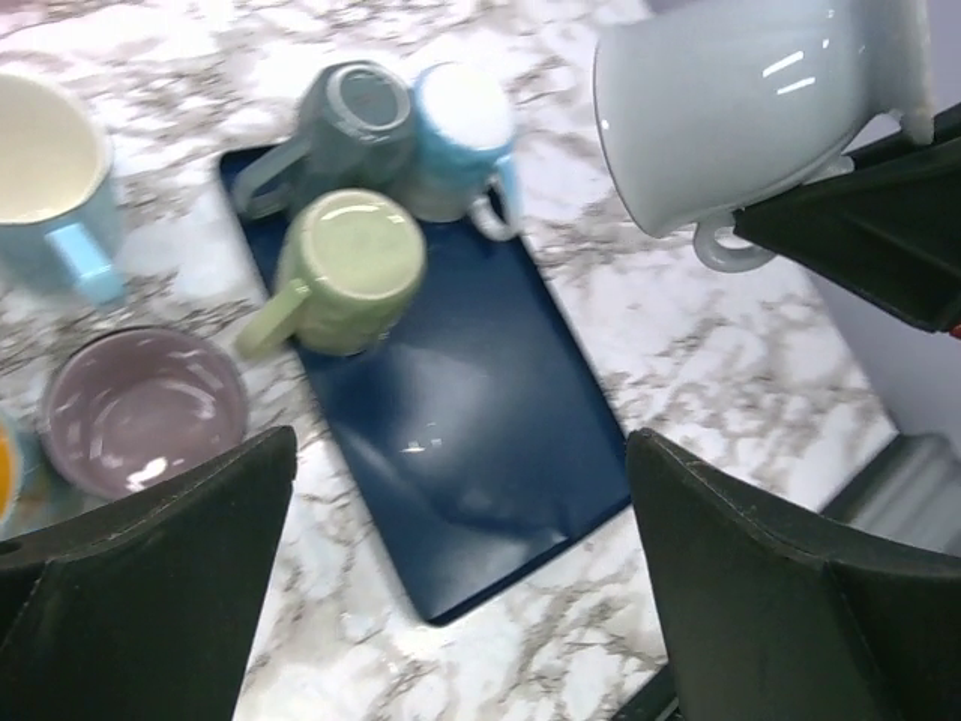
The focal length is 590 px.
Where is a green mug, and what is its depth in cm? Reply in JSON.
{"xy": [358, 271], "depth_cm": 34.4}
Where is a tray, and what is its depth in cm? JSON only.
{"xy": [466, 436], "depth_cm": 43.7}
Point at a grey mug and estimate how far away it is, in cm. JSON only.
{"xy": [353, 128], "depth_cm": 34.4}
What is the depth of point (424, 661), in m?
0.38
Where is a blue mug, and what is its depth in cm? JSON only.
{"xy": [458, 128], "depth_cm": 40.4}
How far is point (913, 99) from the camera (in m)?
0.18
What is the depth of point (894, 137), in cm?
20.4
